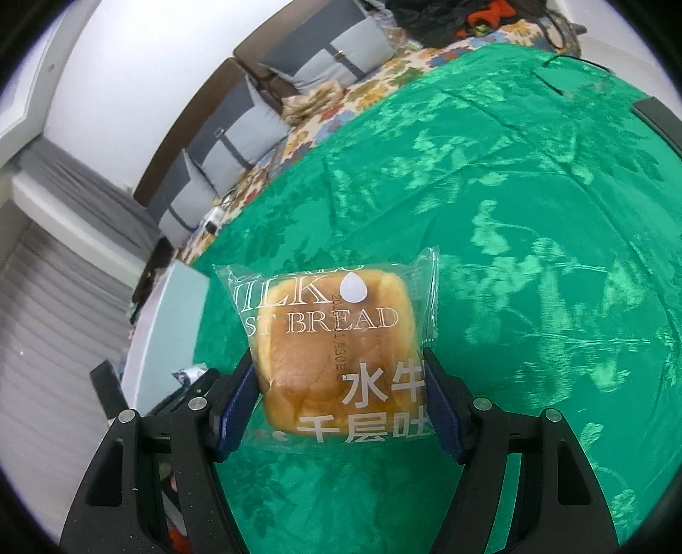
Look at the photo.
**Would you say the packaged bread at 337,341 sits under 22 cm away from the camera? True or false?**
True.

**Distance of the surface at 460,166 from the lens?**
Around 23.3 cm.

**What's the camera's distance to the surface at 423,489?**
Roughly 12.5 cm from the viewpoint.

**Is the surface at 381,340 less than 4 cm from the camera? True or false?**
False.

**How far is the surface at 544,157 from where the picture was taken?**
Roughly 16.7 cm.

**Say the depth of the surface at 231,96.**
Looks like 104.1 cm.

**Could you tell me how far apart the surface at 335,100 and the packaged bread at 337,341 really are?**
I get 113.2 cm.

